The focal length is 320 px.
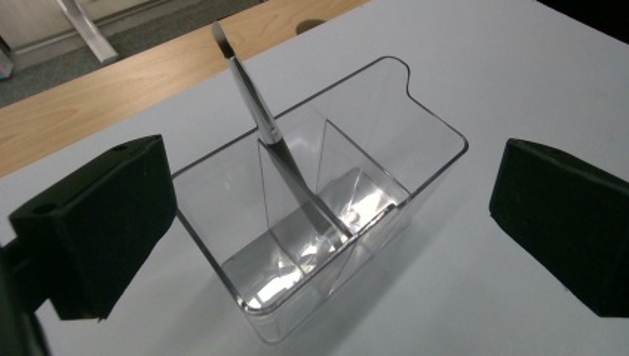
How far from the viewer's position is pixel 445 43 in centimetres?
34.7

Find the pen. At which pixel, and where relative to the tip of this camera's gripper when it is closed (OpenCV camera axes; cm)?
(255, 111), offset (-2.7, -2.0, 1.2)

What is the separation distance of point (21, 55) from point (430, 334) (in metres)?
1.622

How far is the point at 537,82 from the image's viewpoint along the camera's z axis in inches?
12.71

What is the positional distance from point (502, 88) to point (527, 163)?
0.934 ft

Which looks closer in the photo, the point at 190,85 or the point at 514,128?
the point at 514,128

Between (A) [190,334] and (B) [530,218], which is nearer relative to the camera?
(B) [530,218]

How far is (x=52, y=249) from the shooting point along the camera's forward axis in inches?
2.15

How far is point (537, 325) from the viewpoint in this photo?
7.71 inches

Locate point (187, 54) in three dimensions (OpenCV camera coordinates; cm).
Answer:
(-13.5, -13.2, 34.0)

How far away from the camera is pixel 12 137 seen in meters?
0.265

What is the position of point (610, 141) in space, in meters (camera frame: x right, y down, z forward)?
(0.263, -0.033, 0.285)

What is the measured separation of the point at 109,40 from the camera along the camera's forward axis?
50.26 inches

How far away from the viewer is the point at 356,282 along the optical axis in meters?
0.203

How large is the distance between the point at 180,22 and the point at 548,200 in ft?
5.265

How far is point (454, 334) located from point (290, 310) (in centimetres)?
12.3

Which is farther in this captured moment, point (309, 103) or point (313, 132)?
point (313, 132)

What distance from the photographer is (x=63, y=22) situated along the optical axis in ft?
4.245

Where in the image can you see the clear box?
(438, 141)
